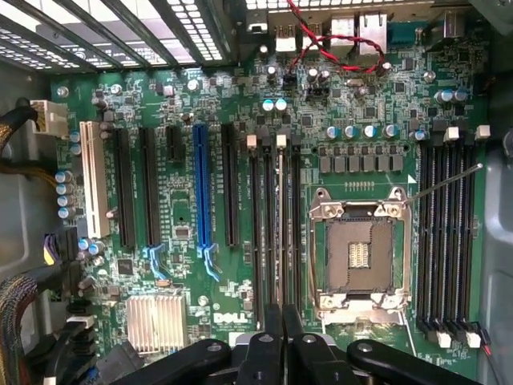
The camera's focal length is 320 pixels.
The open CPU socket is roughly 7.5 cm across.
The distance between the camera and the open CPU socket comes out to 23.9 cm.
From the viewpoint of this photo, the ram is 23.9 cm away.
